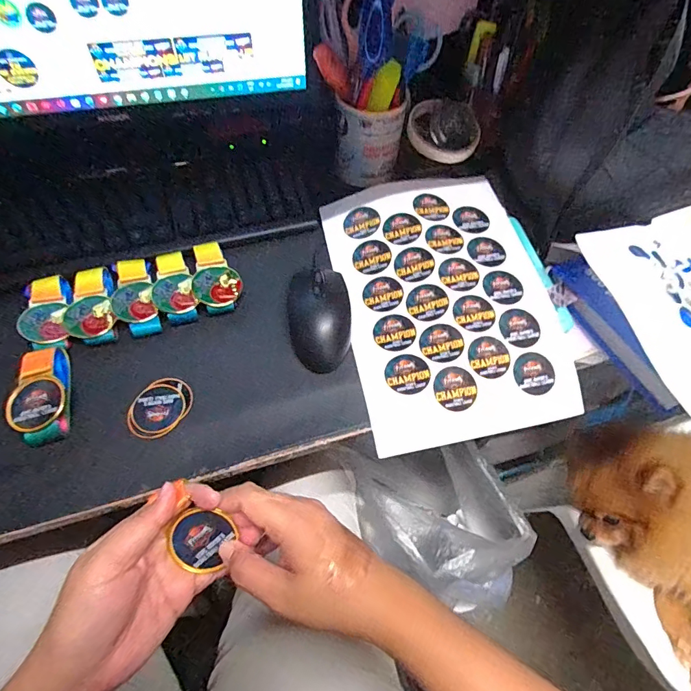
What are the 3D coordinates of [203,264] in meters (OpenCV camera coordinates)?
(-0.145, -0.082, 0.436)

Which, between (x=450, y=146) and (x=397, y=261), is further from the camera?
(x=450, y=146)

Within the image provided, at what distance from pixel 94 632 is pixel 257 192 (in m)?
0.421

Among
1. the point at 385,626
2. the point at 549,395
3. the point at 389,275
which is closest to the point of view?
the point at 385,626

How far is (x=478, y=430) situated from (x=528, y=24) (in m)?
0.424

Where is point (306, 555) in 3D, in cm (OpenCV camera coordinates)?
(-2.4, 13.2, 26.8)

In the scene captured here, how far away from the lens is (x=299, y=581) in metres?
0.266

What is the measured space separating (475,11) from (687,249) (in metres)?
0.350

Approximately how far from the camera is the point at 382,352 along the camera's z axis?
417mm

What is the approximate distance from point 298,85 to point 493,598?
2.527ft

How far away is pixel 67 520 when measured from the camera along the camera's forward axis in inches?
13.46

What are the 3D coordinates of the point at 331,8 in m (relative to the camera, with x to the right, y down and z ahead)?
(-0.014, -0.348, 0.442)

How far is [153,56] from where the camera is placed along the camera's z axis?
0.417m

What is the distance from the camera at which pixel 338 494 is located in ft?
1.708

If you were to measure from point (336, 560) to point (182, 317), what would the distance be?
0.269m

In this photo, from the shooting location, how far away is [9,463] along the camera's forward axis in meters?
0.356

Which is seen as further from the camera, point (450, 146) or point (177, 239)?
point (450, 146)

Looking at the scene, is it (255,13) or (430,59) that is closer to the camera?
(255,13)

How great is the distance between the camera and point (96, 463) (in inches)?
14.20

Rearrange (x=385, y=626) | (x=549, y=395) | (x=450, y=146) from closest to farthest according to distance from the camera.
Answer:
(x=385, y=626) < (x=549, y=395) < (x=450, y=146)

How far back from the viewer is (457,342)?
0.413 metres

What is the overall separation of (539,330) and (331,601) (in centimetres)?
30.9

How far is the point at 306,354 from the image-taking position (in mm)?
409
